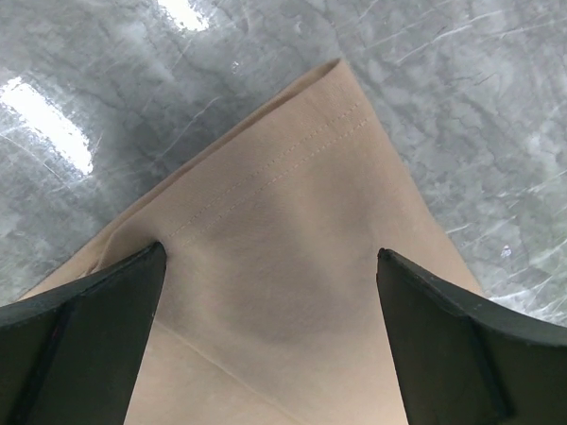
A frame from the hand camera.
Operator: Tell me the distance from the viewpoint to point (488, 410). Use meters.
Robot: 0.069 m.
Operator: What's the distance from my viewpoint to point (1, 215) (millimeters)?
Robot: 136 mm.
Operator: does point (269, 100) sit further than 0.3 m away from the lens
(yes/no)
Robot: No.
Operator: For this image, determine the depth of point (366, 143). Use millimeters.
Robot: 160 mm.
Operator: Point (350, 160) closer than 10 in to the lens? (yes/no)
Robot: Yes.
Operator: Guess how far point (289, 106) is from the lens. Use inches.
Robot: 5.7 in.
